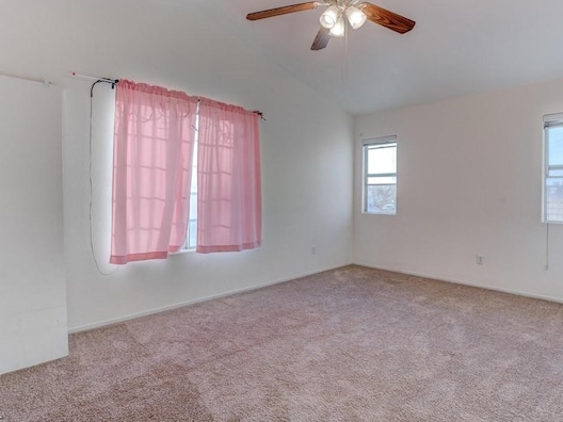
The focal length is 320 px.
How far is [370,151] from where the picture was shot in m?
5.45

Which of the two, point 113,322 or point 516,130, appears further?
point 516,130

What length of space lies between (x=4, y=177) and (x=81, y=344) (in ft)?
4.64

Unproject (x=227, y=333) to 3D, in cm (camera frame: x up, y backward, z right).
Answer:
(-109, -288, -48)

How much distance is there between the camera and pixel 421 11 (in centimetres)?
294

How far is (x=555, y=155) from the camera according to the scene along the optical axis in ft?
12.1

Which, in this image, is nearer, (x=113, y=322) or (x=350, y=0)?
(x=350, y=0)

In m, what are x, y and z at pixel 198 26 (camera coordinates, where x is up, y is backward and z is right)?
(2.06, -3.56, -0.92)

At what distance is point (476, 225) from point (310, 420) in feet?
11.9

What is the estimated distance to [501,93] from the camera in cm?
397

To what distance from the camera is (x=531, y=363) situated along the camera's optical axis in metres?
2.33

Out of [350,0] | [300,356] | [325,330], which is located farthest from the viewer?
[325,330]

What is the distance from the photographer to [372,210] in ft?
17.9

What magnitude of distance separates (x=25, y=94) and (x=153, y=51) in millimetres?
1276

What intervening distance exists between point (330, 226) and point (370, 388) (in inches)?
129

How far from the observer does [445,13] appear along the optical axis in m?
2.92

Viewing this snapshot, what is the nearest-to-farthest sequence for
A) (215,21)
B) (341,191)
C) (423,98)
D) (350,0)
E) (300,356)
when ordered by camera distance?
(350,0)
(300,356)
(215,21)
(423,98)
(341,191)

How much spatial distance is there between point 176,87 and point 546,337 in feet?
13.8

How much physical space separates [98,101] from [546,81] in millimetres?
4787

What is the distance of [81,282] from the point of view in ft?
9.42

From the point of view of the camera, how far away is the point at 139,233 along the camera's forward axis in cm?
310

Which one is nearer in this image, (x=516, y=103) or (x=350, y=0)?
(x=350, y=0)

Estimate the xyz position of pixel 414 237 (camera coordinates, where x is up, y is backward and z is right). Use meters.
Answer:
(-0.40, -4.86, 2.02)
